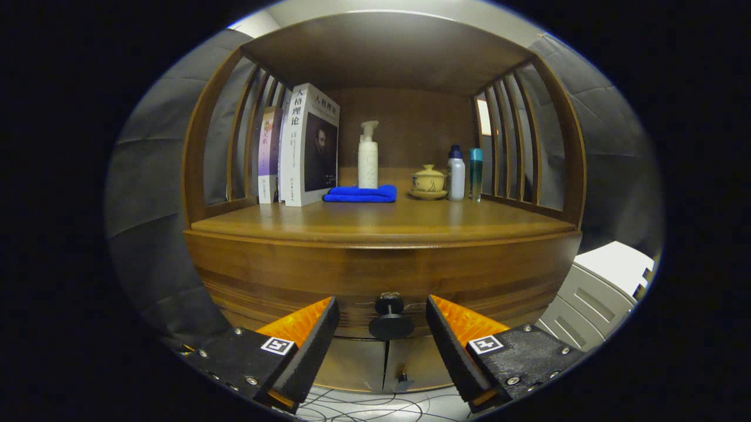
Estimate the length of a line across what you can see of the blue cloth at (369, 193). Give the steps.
Real size: about 13.1 cm
Edge pixels: (328, 193), (396, 193)
Size in pixels = 396 - 328 = 68 px
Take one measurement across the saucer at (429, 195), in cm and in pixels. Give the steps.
Real size: about 7.8 cm
Edge pixels: (409, 194), (446, 194)
Size in pixels = 446 - 409 = 37 px
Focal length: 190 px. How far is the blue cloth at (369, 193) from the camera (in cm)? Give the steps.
Distance = focal length * real size / size in pixels = 190 * 13.1 / 68 = 36.6 cm
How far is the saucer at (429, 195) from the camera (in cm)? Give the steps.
Distance = focal length * real size / size in pixels = 190 * 7.8 / 37 = 40.1 cm
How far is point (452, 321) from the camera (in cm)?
10.2
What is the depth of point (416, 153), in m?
0.481
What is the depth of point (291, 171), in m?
0.293
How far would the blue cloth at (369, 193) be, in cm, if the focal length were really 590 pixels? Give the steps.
Distance = focal length * real size / size in pixels = 590 * 13.1 / 68 = 113.7 cm
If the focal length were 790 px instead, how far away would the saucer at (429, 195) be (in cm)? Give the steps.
Distance = focal length * real size / size in pixels = 790 * 7.8 / 37 = 166.5 cm
